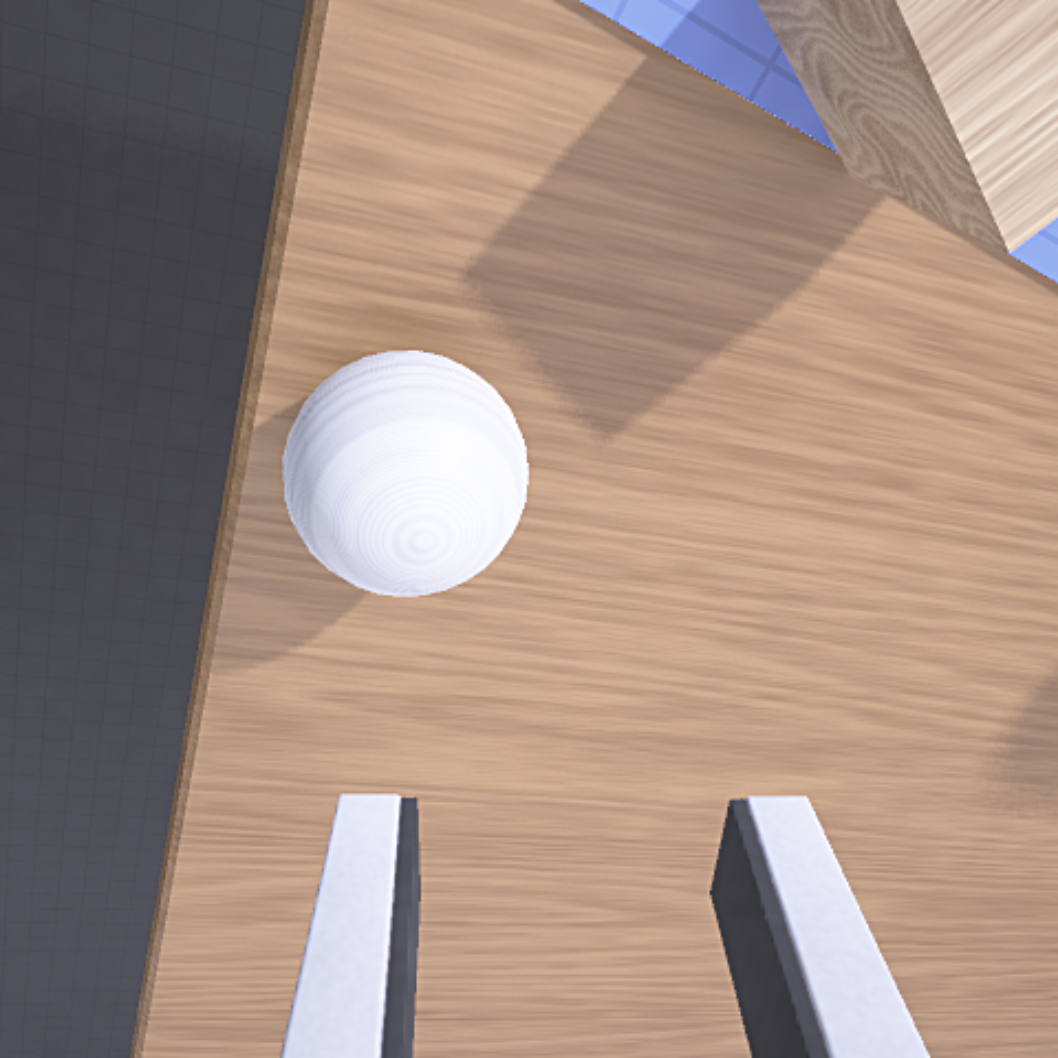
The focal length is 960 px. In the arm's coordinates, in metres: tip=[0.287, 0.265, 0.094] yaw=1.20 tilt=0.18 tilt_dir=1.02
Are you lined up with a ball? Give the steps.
Ball: at (404, 472)
Going straight down, the gripper lands at: (449, 480)
Gap right in the image ≈ -0.007 m
Gap up in the image ≈ 0.002 m
Image right, in the arm's axes = (cos(yaw), sin(yaw)) = (cos(1.20), sin(1.20)) = (0.362, 0.932)
Image up, in the arm's axes = (-sin(yaw), cos(yaw)) = (-0.932, 0.362)
Move = gap right · image right + gap up · image up = -0.007 · (0.362, 0.932) + 0.002 · (-0.932, 0.362) = (-0.004, -0.006) m
New position = tip + move = (0.287, 0.265) + (-0.004, -0.006) = (0.283, 0.259) m
Distance to move = √((-0.004)² + (-0.006)²) = 0.007 m
Lined up (within 0.02 m)? 0.007 < 0.02, so yes
